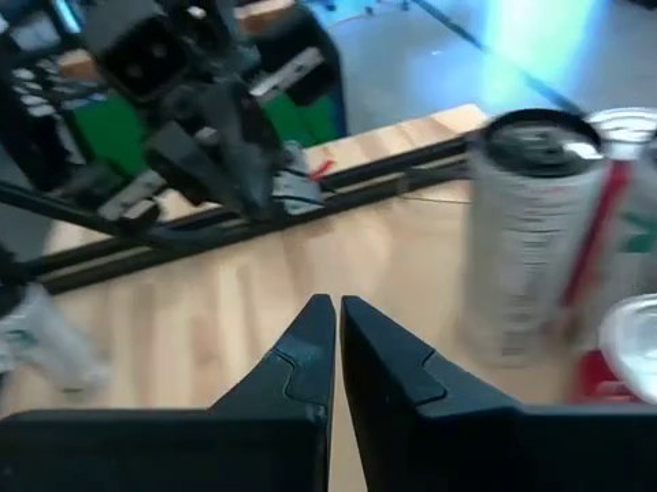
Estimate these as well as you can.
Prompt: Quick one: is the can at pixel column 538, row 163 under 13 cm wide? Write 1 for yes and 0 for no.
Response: 1

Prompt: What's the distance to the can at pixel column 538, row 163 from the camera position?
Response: 0.190 m

